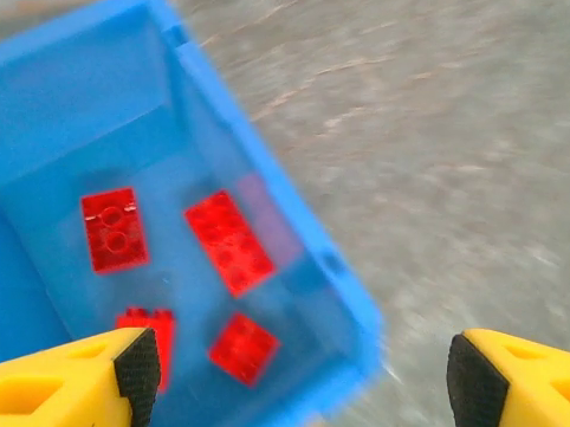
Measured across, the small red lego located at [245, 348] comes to 3.3 cm.
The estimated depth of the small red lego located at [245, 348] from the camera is 28.0 cm.
